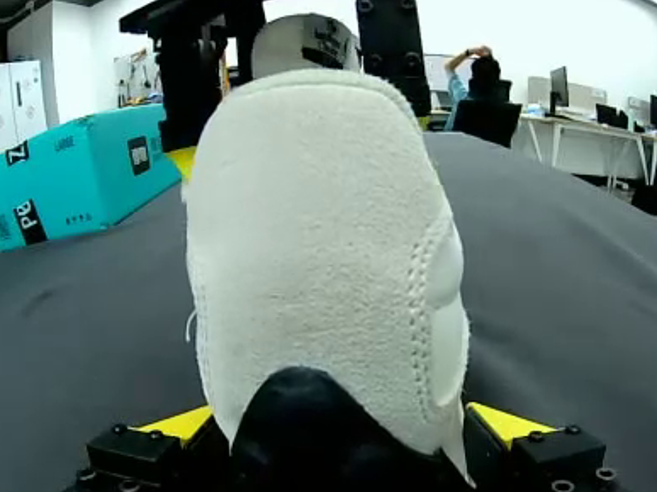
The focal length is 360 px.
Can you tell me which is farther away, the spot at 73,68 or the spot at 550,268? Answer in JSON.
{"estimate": "spot at 73,68"}

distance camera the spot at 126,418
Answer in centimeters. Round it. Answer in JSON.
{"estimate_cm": 13}

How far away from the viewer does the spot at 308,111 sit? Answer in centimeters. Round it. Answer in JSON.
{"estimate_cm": 7}

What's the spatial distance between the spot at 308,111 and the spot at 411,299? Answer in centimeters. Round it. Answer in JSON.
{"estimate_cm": 4}

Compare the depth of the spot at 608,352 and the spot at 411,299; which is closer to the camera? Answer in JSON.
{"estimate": "spot at 411,299"}

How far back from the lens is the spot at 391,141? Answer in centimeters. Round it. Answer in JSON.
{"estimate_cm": 7}

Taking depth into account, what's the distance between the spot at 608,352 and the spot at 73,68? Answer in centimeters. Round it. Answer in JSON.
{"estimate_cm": 411}

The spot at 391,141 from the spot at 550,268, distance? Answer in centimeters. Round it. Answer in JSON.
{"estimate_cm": 21}

